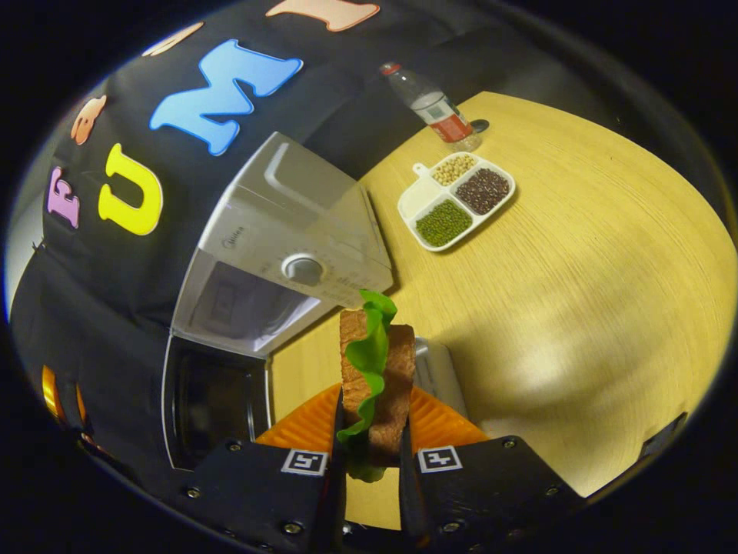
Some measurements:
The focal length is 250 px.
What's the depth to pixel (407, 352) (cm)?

Maybe 12.1 centimeters.

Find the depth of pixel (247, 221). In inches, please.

Estimated at 8.1 inches.

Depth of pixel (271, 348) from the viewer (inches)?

About 19.8 inches.

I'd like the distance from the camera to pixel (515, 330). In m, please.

It's about 0.202 meters away.

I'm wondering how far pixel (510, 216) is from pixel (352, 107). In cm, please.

Roughly 46.3 centimeters.

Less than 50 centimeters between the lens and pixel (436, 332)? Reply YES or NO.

YES.

